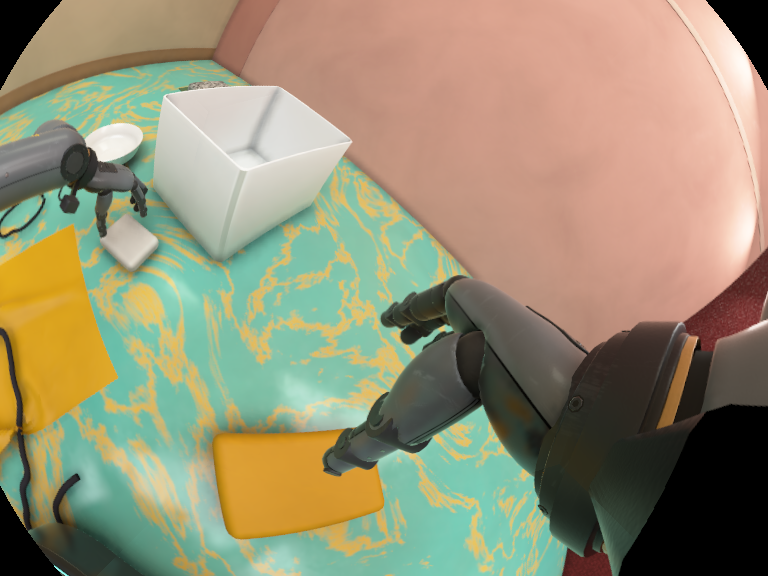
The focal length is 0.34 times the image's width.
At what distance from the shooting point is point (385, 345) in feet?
2.07

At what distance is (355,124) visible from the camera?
92.5cm

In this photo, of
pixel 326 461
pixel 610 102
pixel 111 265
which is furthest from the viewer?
pixel 610 102

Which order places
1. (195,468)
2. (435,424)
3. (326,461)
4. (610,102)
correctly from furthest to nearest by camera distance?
1. (610,102)
2. (195,468)
3. (326,461)
4. (435,424)

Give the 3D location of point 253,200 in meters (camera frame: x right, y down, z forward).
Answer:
(-0.228, -0.153, 0.399)

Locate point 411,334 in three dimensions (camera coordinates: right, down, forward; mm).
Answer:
(23, 38, 210)

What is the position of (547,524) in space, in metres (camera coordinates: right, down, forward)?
(0.678, 0.981, 0.600)

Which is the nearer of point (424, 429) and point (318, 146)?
point (424, 429)

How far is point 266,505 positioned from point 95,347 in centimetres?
37.0

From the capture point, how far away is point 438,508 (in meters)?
0.45

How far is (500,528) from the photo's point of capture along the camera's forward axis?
19.45 inches

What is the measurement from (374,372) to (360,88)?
1.02 meters

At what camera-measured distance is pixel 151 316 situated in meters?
0.33

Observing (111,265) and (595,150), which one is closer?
(111,265)

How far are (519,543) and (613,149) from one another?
4.732 feet

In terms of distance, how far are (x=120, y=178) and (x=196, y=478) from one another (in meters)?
0.48

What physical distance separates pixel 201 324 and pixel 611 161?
4.338 feet

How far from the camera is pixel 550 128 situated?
674 millimetres

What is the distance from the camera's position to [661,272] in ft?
2.36

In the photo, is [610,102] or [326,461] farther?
[610,102]

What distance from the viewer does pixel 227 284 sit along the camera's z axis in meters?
0.46

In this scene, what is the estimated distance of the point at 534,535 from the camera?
0.54m

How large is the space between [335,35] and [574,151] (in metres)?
1.04
